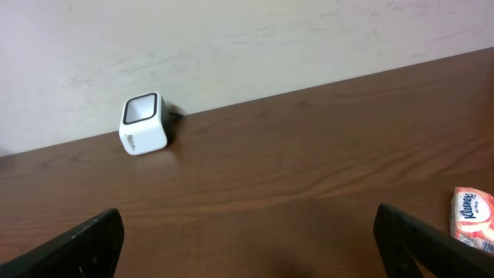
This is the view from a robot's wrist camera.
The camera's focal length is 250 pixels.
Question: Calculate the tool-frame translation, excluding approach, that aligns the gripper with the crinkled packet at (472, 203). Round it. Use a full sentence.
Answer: In the gripper frame, pointing the fingers straight at the crinkled packet at (472, 203) calls for a shift of 8 in right and 3 in down.

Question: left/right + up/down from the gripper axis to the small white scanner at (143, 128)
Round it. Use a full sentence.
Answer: The sideways and vertical offset from the gripper's axis to the small white scanner at (143, 128) is 8 in left and 4 in down.

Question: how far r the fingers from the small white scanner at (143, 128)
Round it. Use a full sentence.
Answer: From the fingertips, the distance to the small white scanner at (143, 128) comes to 17 in.

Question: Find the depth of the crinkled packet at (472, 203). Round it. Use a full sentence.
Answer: The depth at the crinkled packet at (472, 203) is 9 in.

